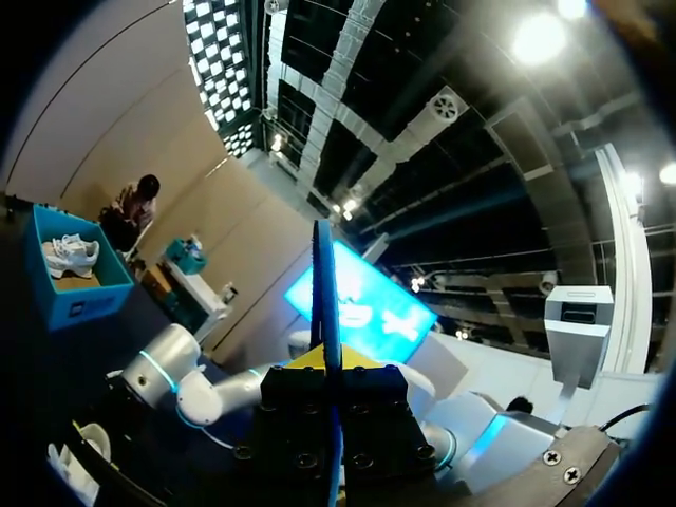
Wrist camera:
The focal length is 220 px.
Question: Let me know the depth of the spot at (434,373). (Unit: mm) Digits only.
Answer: 2072

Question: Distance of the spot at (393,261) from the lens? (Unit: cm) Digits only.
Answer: 708.7

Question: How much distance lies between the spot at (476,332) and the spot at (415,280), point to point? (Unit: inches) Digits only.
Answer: 111.2

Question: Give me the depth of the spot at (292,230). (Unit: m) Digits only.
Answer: 2.276

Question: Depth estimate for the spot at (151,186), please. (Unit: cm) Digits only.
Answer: 116.7

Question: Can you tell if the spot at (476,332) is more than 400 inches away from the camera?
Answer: No.

